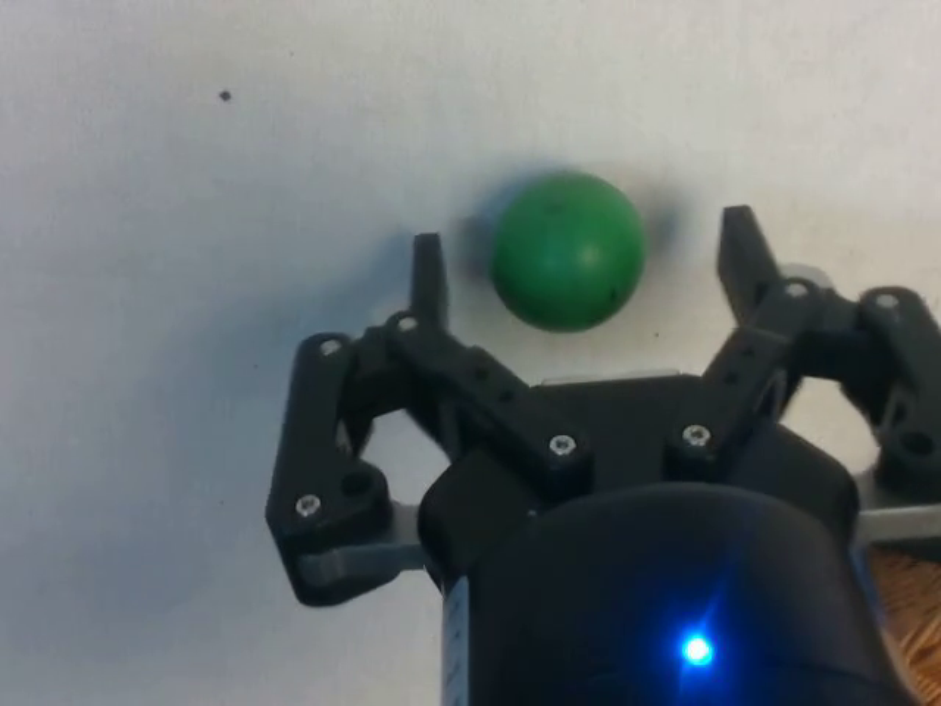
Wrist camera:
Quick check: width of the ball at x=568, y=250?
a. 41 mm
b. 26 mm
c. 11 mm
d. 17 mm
a. 41 mm
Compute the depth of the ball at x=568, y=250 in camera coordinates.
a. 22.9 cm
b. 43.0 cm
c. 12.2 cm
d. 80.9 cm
a. 22.9 cm
